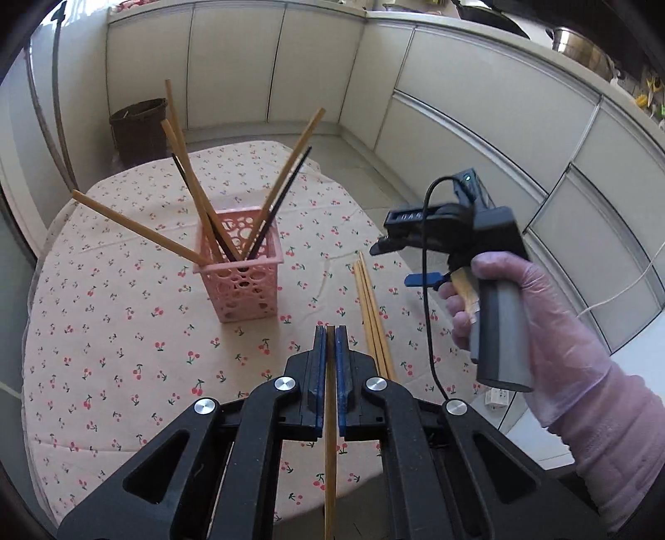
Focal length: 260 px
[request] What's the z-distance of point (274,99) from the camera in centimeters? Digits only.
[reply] 101.9
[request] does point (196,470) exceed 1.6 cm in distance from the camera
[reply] yes
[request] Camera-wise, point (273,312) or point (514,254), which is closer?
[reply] point (514,254)
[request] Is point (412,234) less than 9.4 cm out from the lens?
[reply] no
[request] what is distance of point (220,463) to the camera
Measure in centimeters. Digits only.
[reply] 5.3
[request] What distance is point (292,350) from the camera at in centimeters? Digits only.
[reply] 26.3
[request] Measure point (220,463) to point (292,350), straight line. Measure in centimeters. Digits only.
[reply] 21.2
